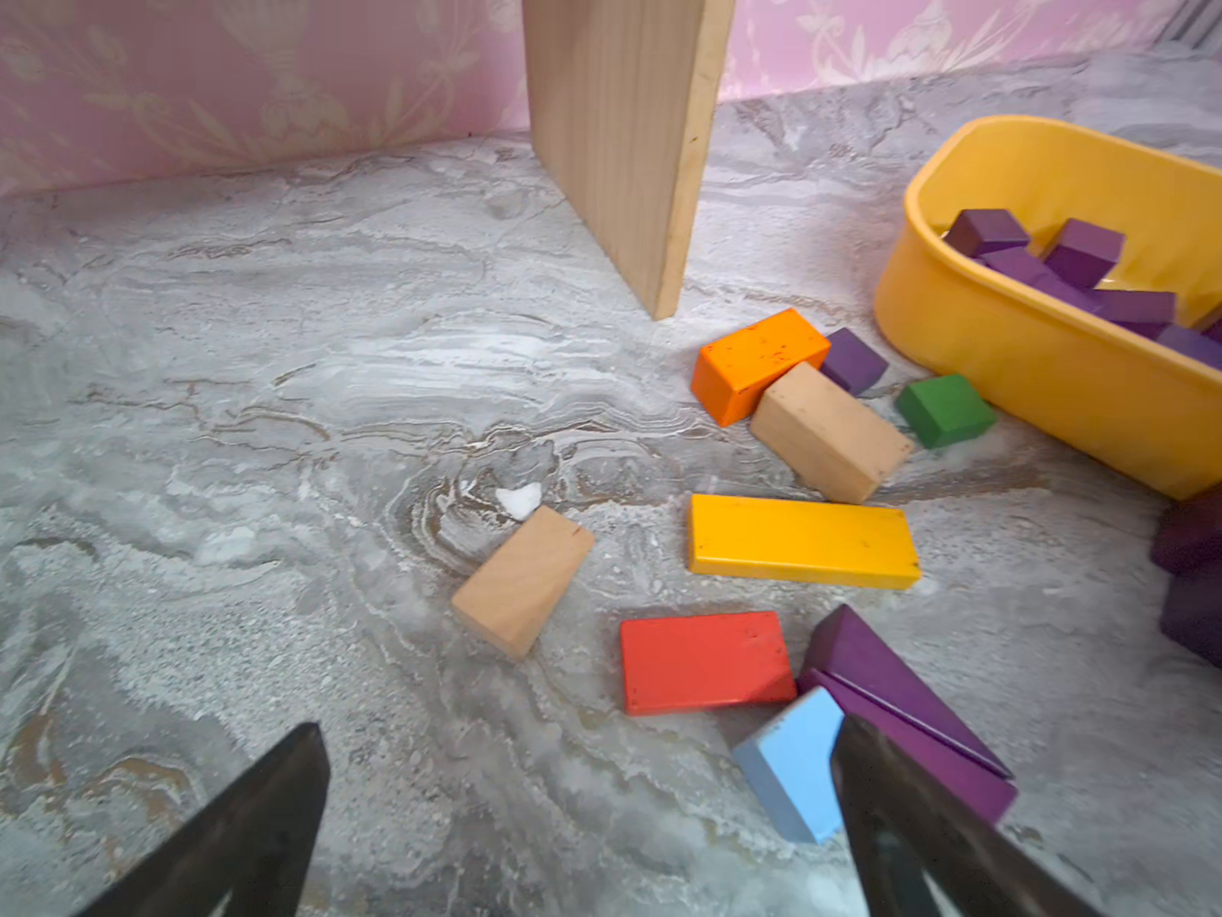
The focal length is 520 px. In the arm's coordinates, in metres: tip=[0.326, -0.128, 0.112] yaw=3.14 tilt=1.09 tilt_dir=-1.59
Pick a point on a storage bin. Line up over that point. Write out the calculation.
Storage bin: pixel (1180, 425)
Spot straight below the gripper: (574, 788)
Gap right in the picture ≈ 0.246 m
Gap up in the picture ≈ 0.113 m
Picture right, in the arm's axes = (cos(yaw), sin(yaw)) = (cos(3.14), sin(3.14)) = (-1.000, 0.002)
Picture up, in the arm's axes = (-sin(yaw), cos(yaw)) = (-0.002, -1.000)
Move = gap right × picture right + gap up × picture up = 0.246 × (-1.000, 0.002) + 0.113 × (-0.002, -1.000) = (-0.246, -0.113) m
New position = tip + move = (0.326, -0.128) + (-0.246, -0.113) = (0.080, -0.241) m
Length of the move = √((-0.246)² + (-0.113)²) = 0.271 m
Lined up before the move (within 0.02 m)? 0.271 ≥ 0.02, so no
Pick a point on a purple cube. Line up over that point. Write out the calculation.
Purple cube: pixel (1084, 253)
Spot straight below the gripper: (574, 788)
Gap right in the picture ≈ 0.283 m
Gap up in the picture ≈ 0.234 m
Picture right, in the arm's axes = (cos(yaw), sin(yaw)) = (cos(3.14), sin(3.14)) = (-1.000, 0.002)
Picture up, in the arm's axes = (-sin(yaw), cos(yaw)) = (-0.002, -1.000)
Move = gap right × picture right + gap up × picture up = 0.283 × (-1.000, 0.002) + 0.234 × (-0.002, -1.000) = (-0.283, -0.233) m
New position = tip + move = (0.326, -0.128) + (-0.283, -0.233) = (0.043, -0.361) m
Length of the move = √((-0.283)² + (-0.233)²) = 0.367 m
Lined up before the move (within 0.02 m)? 0.367 ≥ 0.02, so no
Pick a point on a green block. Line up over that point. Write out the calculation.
Green block: pixel (941, 406)
Spot straight below the gripper: (574, 788)
Gap right in the picture ≈ 0.177 m
Gap up in the picture ≈ 0.145 m
Picture right, in the arm's axes = (cos(yaw), sin(yaw)) = (cos(3.14), sin(3.14)) = (-1.000, 0.002)
Picture up, in the arm's axes = (-sin(yaw), cos(yaw)) = (-0.002, -1.000)
Move = gap right × picture right + gap up × picture up = 0.177 × (-1.000, 0.002) + 0.145 × (-0.002, -1.000) = (-0.177, -0.145) m
New position = tip + move = (0.326, -0.128) + (-0.177, -0.145) = (0.149, -0.273) m
Length of the move = √((-0.177)² + (-0.145)²) = 0.229 m
Lined up before the move (within 0.02 m)? 0.229 ≥ 0.02, so no
